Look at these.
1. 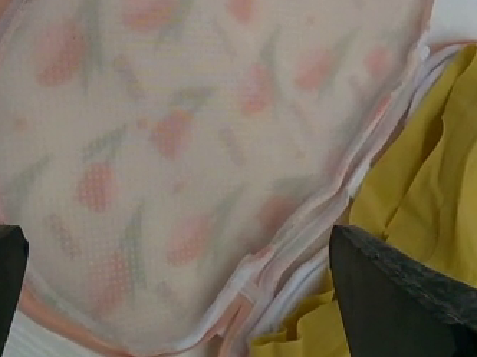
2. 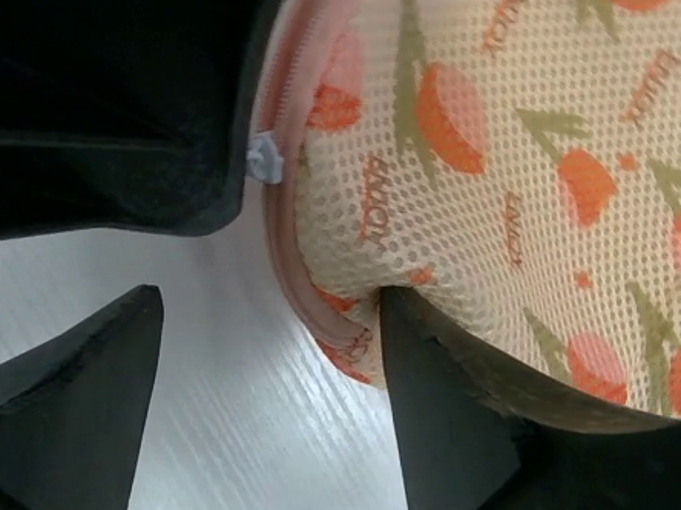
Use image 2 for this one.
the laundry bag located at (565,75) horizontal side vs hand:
Right.
